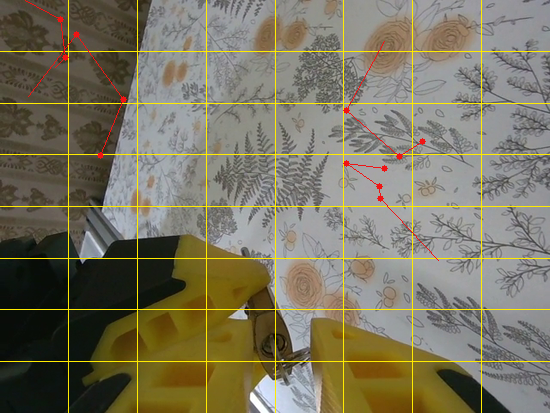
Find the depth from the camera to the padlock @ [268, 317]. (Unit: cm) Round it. I'd say 12 cm.
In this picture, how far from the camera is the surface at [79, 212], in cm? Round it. Close to 69 cm.
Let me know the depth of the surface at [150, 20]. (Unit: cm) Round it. Around 57 cm.
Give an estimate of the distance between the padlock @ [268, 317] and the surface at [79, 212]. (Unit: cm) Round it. Around 71 cm.
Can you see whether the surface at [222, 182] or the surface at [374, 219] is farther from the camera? The surface at [222, 182], it's more distant.
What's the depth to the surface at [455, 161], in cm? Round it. 20 cm from the camera.
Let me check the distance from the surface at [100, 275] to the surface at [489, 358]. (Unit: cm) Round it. It comes to 20 cm.
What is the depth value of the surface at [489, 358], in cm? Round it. Its depth is about 18 cm.
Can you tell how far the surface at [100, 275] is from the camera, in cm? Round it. Maybe 12 cm.
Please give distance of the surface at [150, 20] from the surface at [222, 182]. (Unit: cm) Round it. My estimate is 39 cm.
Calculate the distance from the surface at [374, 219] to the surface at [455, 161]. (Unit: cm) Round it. My estimate is 6 cm.
